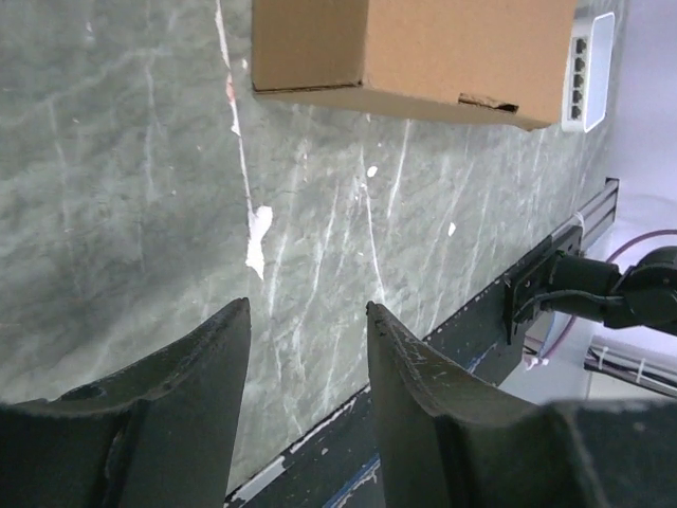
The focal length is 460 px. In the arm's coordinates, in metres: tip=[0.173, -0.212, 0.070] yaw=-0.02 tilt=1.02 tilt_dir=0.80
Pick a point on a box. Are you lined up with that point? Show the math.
Box: at (447, 60)
Going straight down, the gripper lands at: (204, 276)
Gap right in the image ≈ 0.069 m
Gap up in the image ≈ 0.085 m
Image right, in the arm's axes = (cos(yaw), sin(yaw)) = (cos(-0.02), sin(-0.02)) = (1.000, -0.020)
Image up, in the arm's axes = (-sin(yaw), cos(yaw)) = (0.020, 1.000)
Move = gap right · image right + gap up · image up = 0.069 · (1.000, -0.020) + 0.085 · (0.020, 1.000) = (0.071, 0.084) m
Goal = tip + move = (0.173, -0.212) + (0.071, 0.084) = (0.244, -0.128) m
Distance to move = √(0.071² + 0.084²) = 0.110 m
Lined up (within 0.02 m)? 0.110 ≥ 0.02, so no
